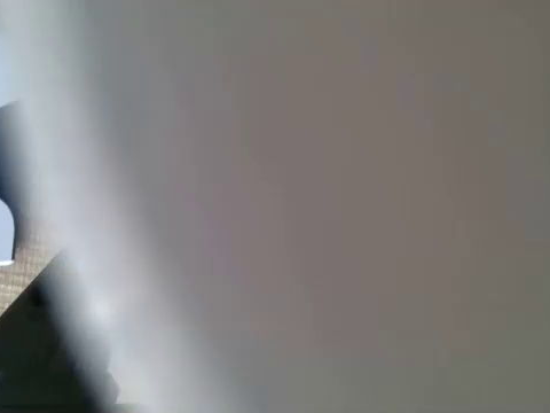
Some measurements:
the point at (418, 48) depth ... 15 cm
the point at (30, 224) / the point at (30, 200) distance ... 1 cm
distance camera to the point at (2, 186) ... 16 cm
